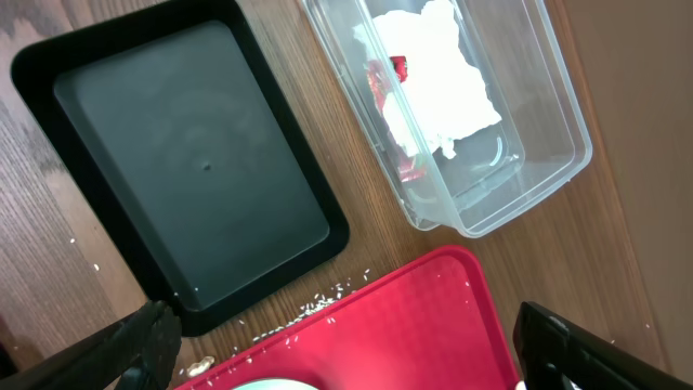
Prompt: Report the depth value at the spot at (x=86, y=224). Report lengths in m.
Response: The camera is 0.314 m from the spot at (x=86, y=224).

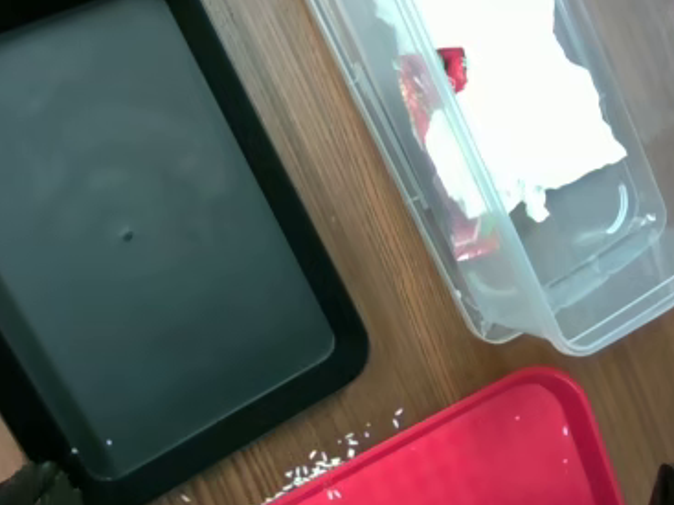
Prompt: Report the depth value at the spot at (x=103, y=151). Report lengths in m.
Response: The camera is 0.349 m from the spot at (x=103, y=151).

